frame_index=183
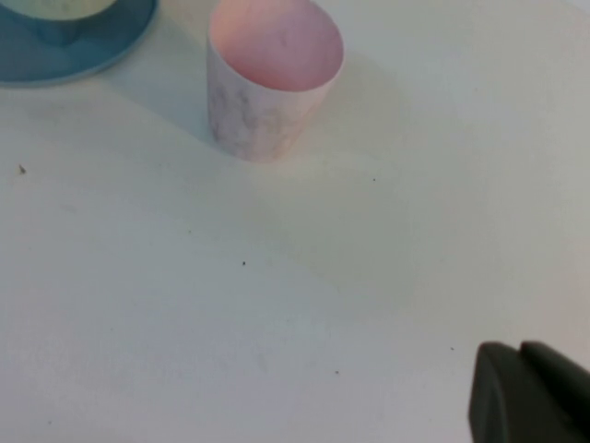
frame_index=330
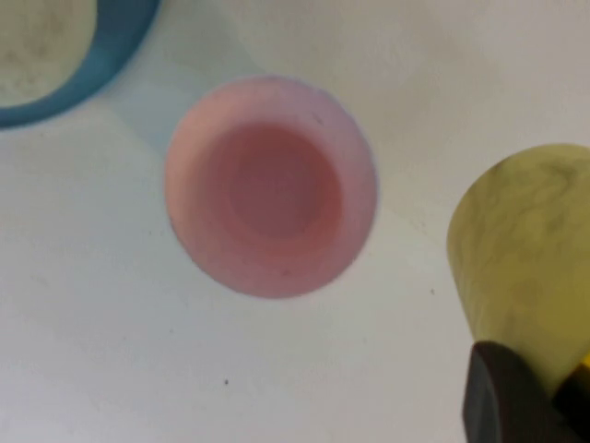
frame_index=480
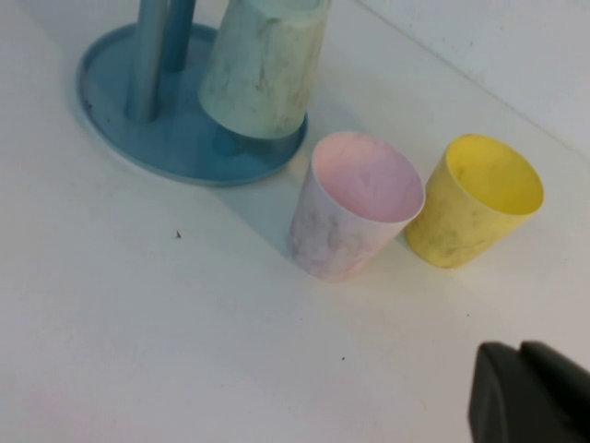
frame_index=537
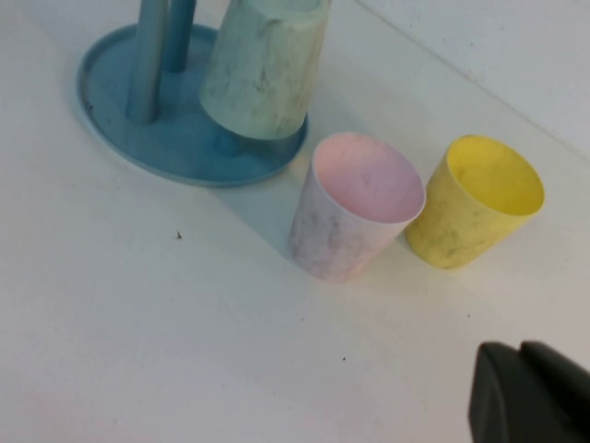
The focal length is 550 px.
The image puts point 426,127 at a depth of 55.8 cm.
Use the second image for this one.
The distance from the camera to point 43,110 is 27.8 cm.
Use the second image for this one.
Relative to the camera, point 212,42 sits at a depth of 28.1 cm.
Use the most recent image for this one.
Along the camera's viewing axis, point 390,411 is 35.6 cm out.
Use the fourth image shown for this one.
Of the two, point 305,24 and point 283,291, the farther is point 283,291.
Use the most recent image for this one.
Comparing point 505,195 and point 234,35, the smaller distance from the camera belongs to point 234,35.
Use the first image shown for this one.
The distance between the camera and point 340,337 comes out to 33.2 cm.
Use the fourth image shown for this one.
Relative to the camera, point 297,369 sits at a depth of 35.3 cm.
